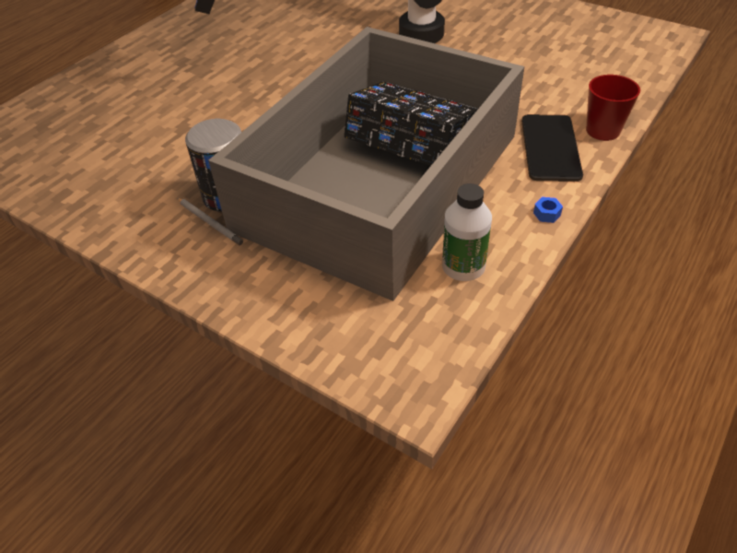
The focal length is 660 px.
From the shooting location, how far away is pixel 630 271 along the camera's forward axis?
178.0 centimetres

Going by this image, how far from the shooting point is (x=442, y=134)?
2.956 ft

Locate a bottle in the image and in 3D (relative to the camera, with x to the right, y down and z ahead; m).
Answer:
[466,234], at (0.114, -0.049, 0.769)

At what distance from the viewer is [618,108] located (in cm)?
95.6

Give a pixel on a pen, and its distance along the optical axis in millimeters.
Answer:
(211, 221), 907 millimeters

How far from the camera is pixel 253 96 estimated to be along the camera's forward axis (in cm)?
113.2

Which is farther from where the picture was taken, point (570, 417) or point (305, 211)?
point (570, 417)

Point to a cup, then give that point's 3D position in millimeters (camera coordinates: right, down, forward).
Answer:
(610, 111), at (351, -239, 964)

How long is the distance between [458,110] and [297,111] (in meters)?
0.229

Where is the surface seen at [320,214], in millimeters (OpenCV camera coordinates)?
(-56, -72, 771)

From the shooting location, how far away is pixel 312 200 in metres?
0.761

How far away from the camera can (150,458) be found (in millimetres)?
1463

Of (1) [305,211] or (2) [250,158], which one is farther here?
(2) [250,158]

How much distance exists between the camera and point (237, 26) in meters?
1.304

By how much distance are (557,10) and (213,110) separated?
699mm

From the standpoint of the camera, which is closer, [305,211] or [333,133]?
[305,211]

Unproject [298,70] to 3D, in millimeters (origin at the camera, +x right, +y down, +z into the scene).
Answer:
(-124, -367, 1183)

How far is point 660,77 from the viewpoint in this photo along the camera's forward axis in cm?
112.1

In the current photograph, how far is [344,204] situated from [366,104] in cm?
25.0

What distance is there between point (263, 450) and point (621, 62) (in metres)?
1.058

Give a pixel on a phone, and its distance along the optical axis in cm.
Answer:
[551,148], 98.8 cm
